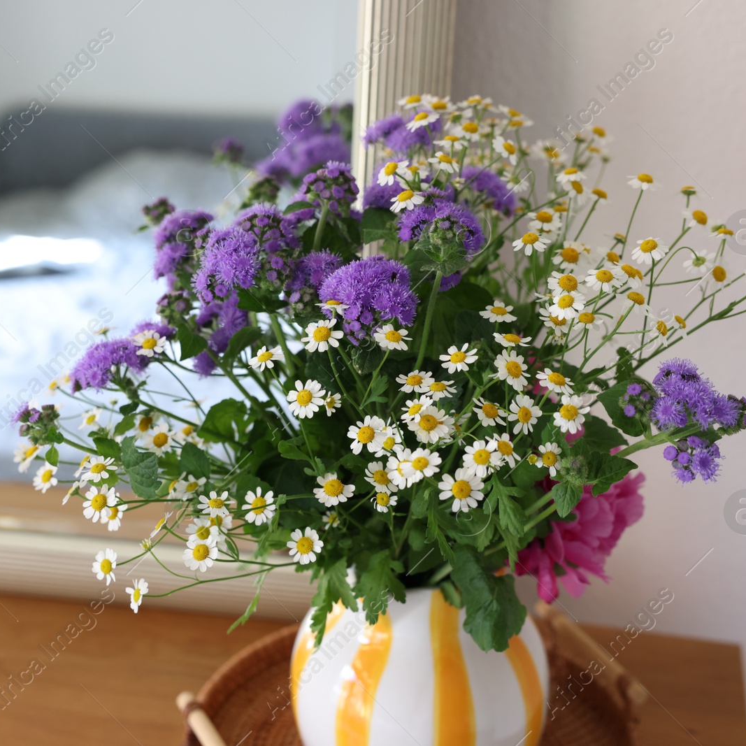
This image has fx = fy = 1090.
**Question:** Is it the purple ageratum flower at 370,294 or the pink flower at 583,539 that's closer to the camera? Reply in plain English.
**Answer:** The purple ageratum flower sits closer.

**Question:** What distance is the green leaf at 487,600 from the camera at? Reply in plain English.
**Answer:** Depth: 59.3 cm.

**Question:** Need depth of the bouquet of flowers at 406,369 from the camera. Reply in plain English.
**Answer:** About 57.4 cm.

**Question:** Where along the depth axis is the spot at pixel 1,112, counting from the camera? Reply in plain English.
**Answer:** Looks like 87.6 cm.

**Question:** how far between the green leaf at 487,600 and the pink flower at 583,539
Reply in plain English.
**Answer:** Approximately 8.9 cm.

**Question:** For this image, determine the depth of the spot at pixel 696,31. Reply in plain English.
**Answer:** I'd say 83.0 cm.

